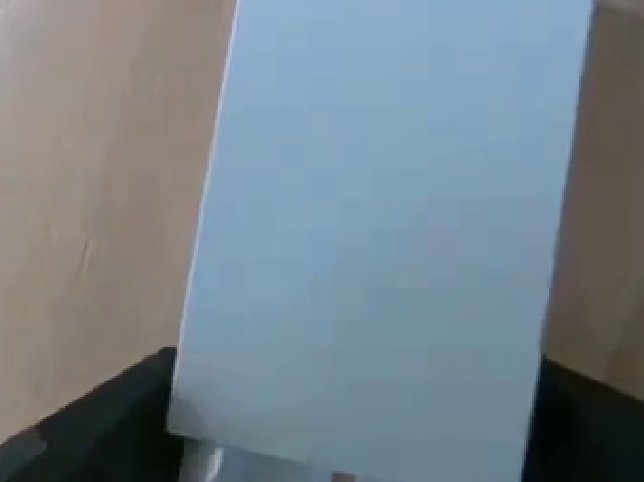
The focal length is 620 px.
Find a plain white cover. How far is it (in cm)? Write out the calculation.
Location: (358, 370)
Edges: (211, 164), (557, 216)
Size in the image = sqrt((557 - 211)^2 + (216 - 164)^2) = 350 px
True size ≈ 4.8 cm
Depth = focal length * true size / size in the image = 620 * 4.8 / 350 = 8.5 cm
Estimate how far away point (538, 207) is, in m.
0.081
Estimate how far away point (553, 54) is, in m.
0.082
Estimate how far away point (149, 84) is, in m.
0.145
